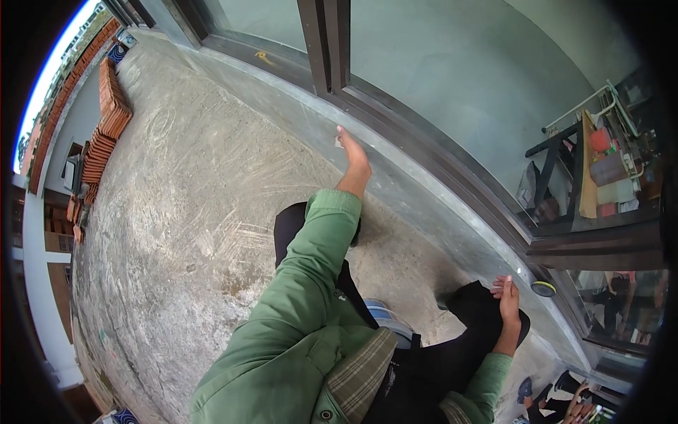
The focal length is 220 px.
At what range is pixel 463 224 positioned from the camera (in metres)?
0.526

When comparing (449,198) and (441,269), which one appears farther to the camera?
(441,269)

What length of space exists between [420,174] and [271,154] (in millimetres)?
762

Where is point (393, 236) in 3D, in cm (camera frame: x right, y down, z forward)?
(21.9, 9.7, 95.1)

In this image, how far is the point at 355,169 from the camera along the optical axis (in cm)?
47.1

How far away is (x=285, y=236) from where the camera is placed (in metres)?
0.450

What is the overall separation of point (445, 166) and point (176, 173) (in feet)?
4.388

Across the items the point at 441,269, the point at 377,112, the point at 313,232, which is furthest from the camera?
the point at 441,269

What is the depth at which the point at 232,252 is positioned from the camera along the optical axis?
37.06 inches

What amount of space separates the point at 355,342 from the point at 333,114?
1.721ft

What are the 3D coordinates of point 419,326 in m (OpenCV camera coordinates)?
(0.356, 0.528, 0.889)

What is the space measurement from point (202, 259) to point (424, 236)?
1.079 m

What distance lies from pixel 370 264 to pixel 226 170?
85.1 centimetres

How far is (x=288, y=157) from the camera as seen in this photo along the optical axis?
3.300 ft

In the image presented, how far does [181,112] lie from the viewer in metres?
1.038

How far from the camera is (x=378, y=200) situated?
0.948 metres

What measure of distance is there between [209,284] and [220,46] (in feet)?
3.603

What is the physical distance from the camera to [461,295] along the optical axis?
750mm

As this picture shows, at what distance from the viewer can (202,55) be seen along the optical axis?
613 millimetres

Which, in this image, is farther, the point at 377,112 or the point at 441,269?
the point at 441,269

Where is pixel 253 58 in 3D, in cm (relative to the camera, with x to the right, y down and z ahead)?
(-29.9, -51.5, 53.7)

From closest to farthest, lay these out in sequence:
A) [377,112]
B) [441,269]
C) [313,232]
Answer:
1. [313,232]
2. [377,112]
3. [441,269]
